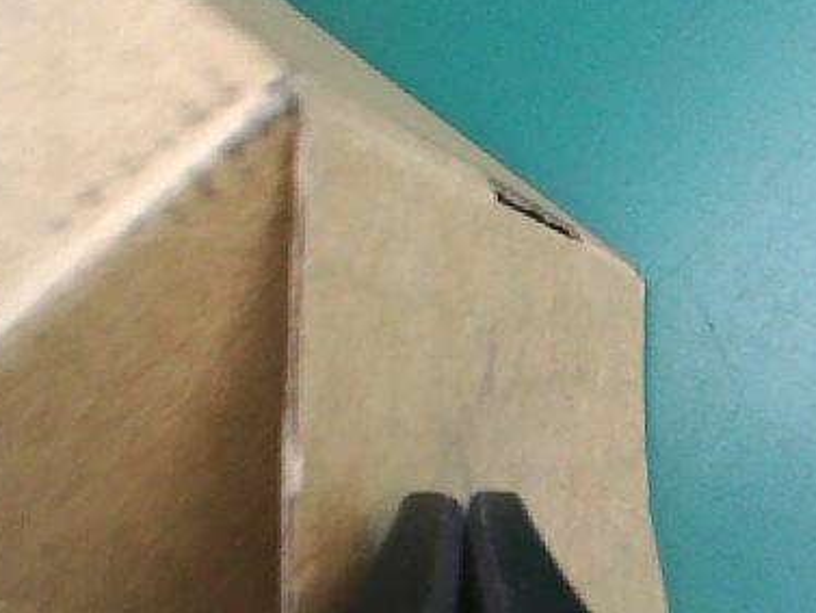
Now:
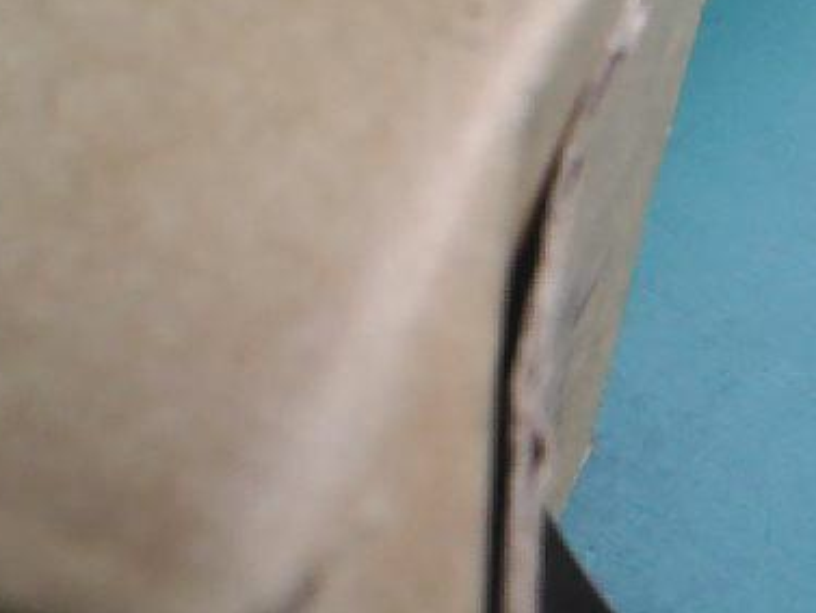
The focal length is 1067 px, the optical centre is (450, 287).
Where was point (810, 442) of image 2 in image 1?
out of view
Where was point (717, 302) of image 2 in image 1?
out of view
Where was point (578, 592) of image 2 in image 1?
on the gripper
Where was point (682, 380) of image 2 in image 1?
out of view
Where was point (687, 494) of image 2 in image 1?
out of view
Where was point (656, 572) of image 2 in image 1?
out of view
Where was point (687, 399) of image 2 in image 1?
out of view
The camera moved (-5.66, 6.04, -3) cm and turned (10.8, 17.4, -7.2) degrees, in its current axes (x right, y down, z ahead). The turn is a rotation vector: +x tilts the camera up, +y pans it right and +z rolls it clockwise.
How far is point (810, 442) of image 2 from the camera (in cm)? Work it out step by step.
In image 1: out of view, so can't triangulate
Depth by eye ≈ 28.7 cm
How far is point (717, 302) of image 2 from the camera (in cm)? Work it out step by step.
In image 1: out of view, so can't triangulate
Depth by eye ≈ 30.0 cm
